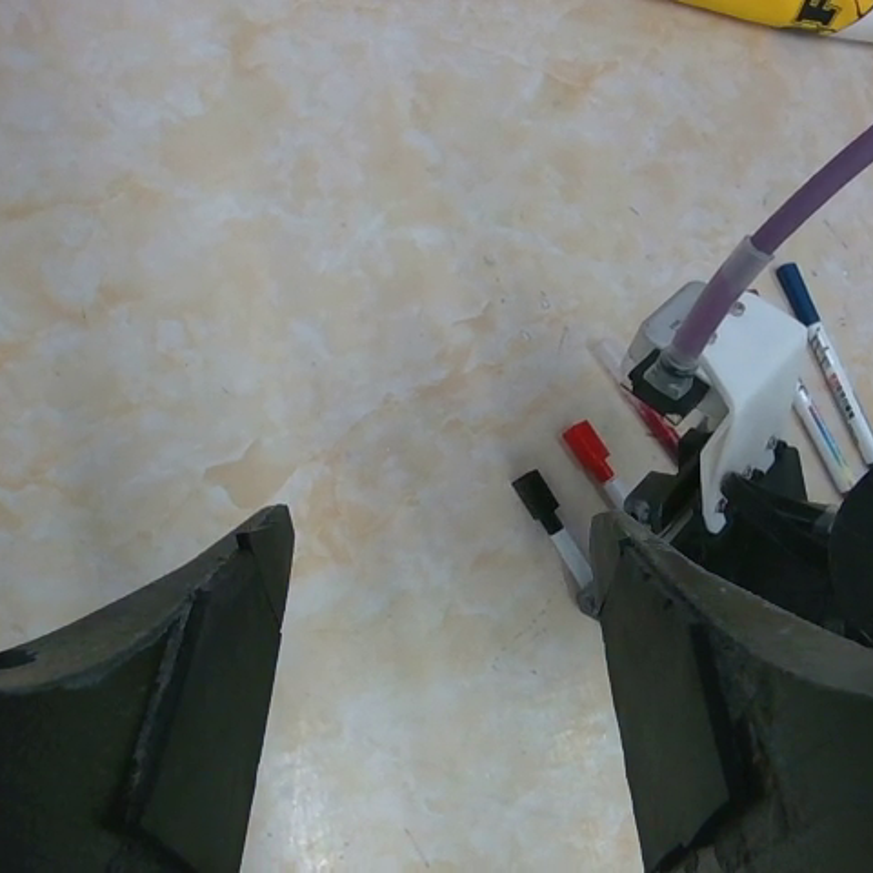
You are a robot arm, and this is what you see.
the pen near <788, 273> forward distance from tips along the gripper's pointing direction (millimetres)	285
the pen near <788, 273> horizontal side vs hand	right
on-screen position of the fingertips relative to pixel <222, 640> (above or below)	above
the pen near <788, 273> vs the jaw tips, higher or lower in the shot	higher
